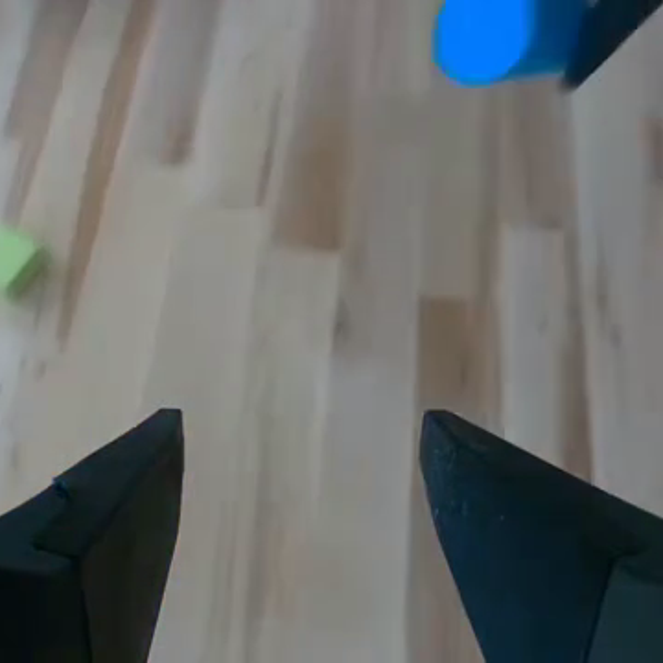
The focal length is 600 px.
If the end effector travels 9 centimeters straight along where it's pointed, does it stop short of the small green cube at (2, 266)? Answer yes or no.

Yes

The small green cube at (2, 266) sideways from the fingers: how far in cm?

14.4 centimeters left

